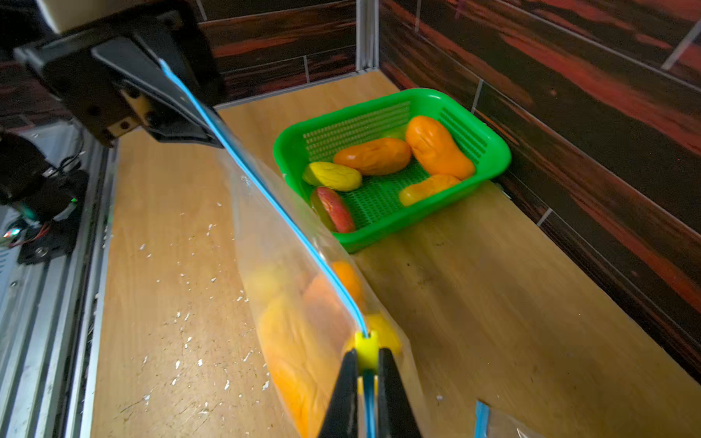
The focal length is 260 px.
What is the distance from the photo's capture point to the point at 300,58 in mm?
786

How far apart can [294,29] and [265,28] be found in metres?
0.076

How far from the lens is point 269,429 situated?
31.7 centimetres

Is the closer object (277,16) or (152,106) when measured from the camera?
(152,106)

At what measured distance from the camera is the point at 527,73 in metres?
0.392

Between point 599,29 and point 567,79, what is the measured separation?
2.28 inches

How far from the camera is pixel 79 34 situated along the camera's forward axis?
15.9 cm

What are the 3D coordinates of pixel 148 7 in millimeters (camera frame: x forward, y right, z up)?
(181, -137, 134)

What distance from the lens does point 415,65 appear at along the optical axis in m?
0.652

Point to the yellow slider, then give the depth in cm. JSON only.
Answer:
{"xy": [366, 344], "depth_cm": 8.1}

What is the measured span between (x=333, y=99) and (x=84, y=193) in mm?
572

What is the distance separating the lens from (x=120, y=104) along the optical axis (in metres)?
0.182

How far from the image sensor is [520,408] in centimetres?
31.7

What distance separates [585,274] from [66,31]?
2.054ft

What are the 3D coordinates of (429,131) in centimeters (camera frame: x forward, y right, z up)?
(48.6, 15.0, 15.4)

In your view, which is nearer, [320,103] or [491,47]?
[491,47]

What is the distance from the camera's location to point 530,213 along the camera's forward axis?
1.567 ft

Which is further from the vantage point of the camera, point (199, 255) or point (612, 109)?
point (199, 255)
